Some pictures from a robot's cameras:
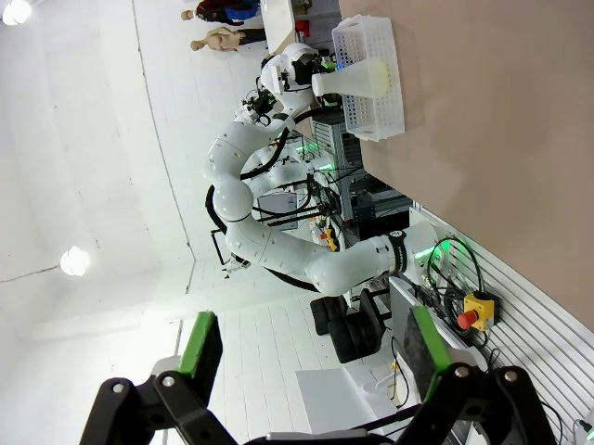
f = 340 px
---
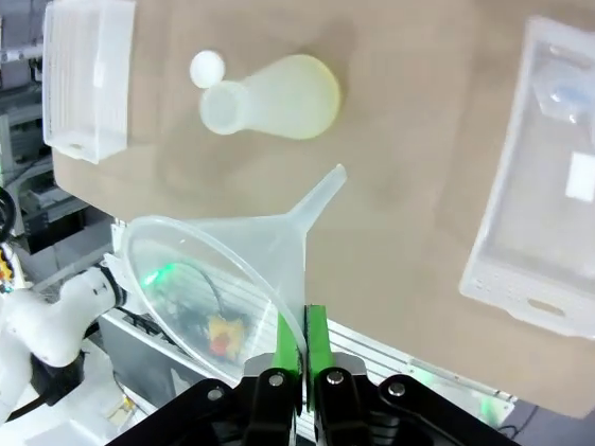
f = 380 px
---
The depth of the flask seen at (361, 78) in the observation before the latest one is 0.67 metres.
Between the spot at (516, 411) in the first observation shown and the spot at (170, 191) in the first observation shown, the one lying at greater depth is the spot at (170, 191) in the first observation shown.
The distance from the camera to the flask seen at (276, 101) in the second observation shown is 0.36 metres.
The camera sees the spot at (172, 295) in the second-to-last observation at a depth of 4.21 metres.
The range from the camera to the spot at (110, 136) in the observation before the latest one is 3.98 metres.
